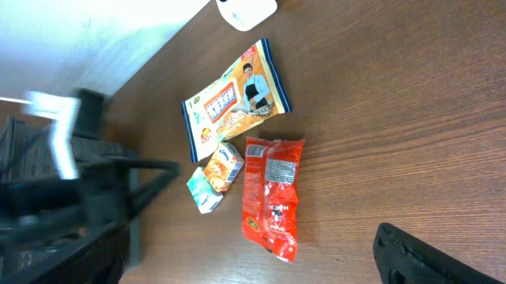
Aligning the TCP with the packet located at (245, 98) requires a shift to the left.
With respect to the fingers, the orange pack located at (273, 157) is located on the right.
The approach-axis offset between the TCP and the packet located at (245, 98) is 33.8 centimeters.
Moving straight along its axis, the tool tip reaches the level of the orange pack located at (273, 157) after 25.3 centimeters.
